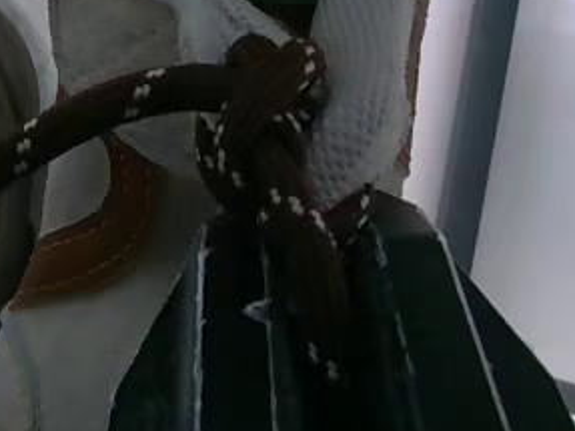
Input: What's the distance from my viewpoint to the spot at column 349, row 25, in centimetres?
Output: 9.4 cm
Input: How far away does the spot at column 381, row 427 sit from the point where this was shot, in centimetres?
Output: 6.6 cm
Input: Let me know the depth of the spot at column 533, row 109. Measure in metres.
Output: 0.687 m
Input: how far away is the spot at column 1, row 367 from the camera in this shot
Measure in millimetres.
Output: 110 mm
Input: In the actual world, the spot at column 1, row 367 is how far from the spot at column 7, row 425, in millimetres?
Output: 9 mm
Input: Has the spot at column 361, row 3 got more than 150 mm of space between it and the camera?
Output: no
